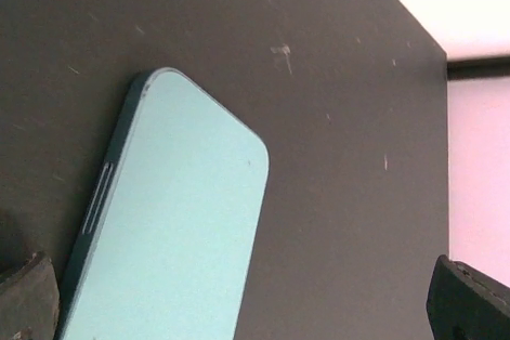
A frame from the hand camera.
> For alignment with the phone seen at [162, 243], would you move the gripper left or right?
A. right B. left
B. left
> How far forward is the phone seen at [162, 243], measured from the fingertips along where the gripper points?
0.023 meters.
